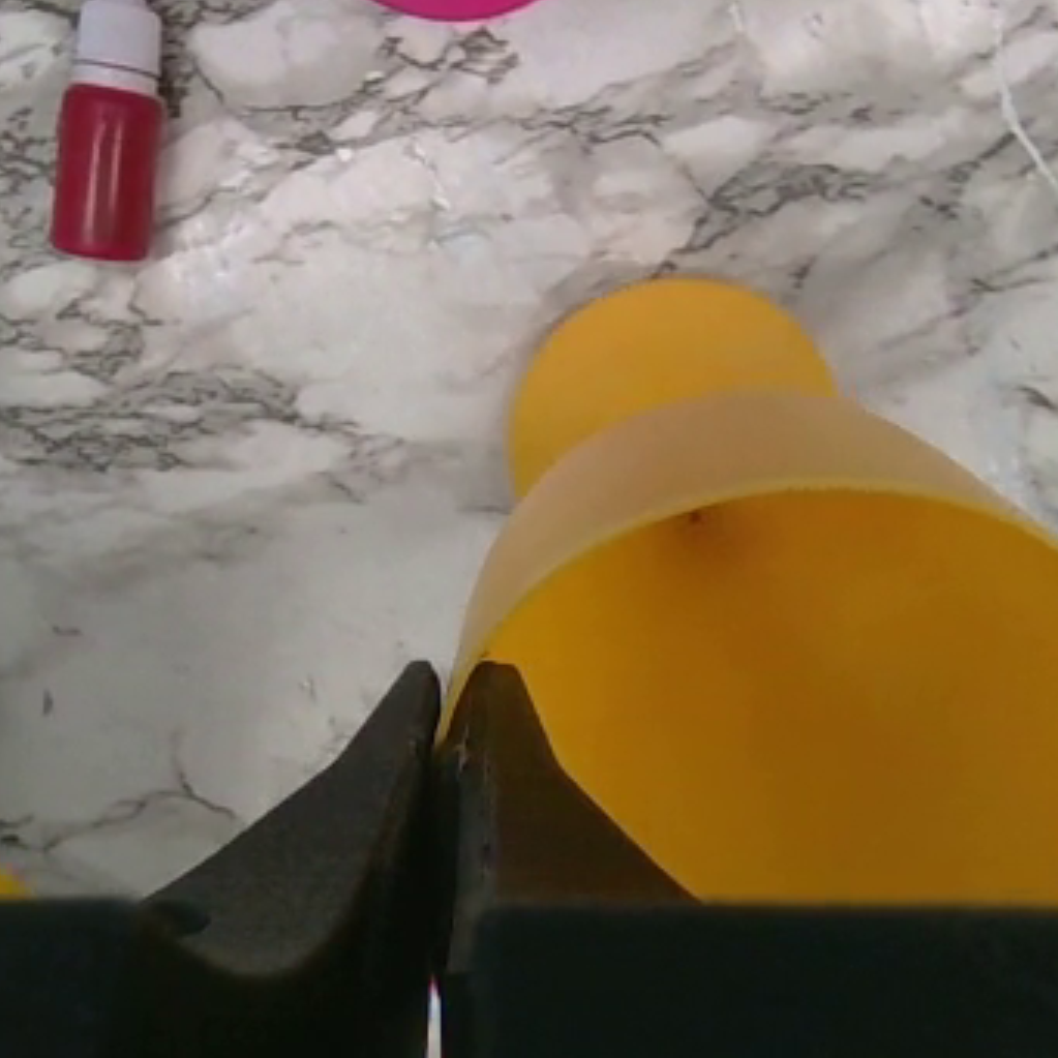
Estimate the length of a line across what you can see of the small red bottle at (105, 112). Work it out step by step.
True span ≈ 2.0 cm
Edge pixels: (63, 109), (162, 117)
Span in the image = √((162 - 63)² + (117 - 109)²) = 99 px
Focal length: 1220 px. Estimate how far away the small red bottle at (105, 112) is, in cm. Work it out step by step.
Depth = focal length · true span / span in the image = 1220 · 2.0 / 99 = 24.6 cm
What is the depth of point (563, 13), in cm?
26.0
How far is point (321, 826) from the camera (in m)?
0.09
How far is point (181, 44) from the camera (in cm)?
26.1
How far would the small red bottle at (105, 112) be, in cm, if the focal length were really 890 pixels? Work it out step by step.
Depth = focal length · true span / span in the image = 890 · 2.0 / 99 = 18.0 cm
